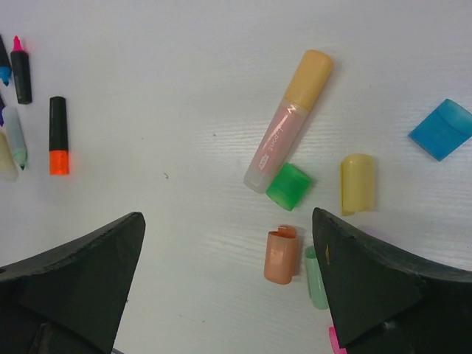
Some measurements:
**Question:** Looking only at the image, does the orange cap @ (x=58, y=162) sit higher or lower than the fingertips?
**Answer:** In the image, the orange cap @ (x=58, y=162) appears higher than the fingertips.

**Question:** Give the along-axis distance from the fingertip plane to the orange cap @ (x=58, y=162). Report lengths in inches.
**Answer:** The orange cap @ (x=58, y=162): 7.2 in.

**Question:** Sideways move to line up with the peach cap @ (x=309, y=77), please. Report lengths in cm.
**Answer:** Looks like 5.8 cm right.

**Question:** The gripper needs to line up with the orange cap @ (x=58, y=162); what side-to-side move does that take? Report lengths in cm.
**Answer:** Maybe 23.0 cm left.

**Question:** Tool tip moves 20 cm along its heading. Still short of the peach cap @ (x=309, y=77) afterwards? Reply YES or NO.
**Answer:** NO.

